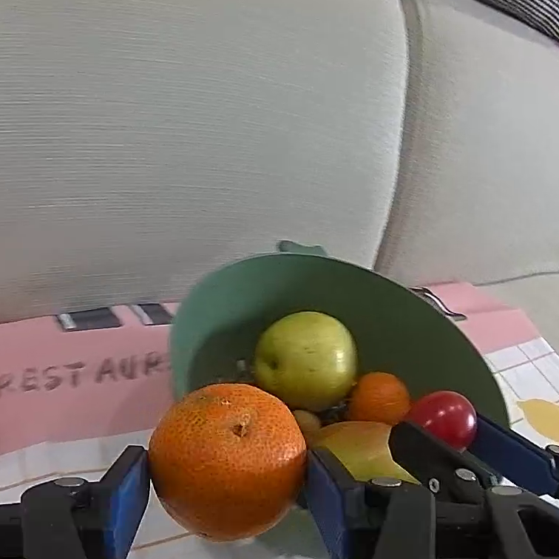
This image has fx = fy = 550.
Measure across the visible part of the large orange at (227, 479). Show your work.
Physical size: about 4.1 cm
Opposite edges: (227, 384), (227, 540)
Size in pixels = 540 - 384 = 156 px
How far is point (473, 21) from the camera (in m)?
0.464
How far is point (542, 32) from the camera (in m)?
0.543
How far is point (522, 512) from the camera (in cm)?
8.5
